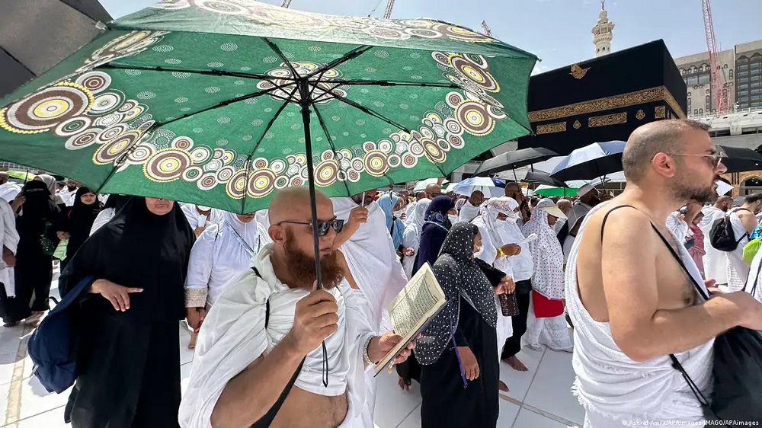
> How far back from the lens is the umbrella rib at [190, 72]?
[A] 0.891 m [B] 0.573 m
A
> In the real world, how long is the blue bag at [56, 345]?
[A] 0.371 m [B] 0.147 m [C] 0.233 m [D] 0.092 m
A
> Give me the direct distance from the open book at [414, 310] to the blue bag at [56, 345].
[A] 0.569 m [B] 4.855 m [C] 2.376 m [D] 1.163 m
D
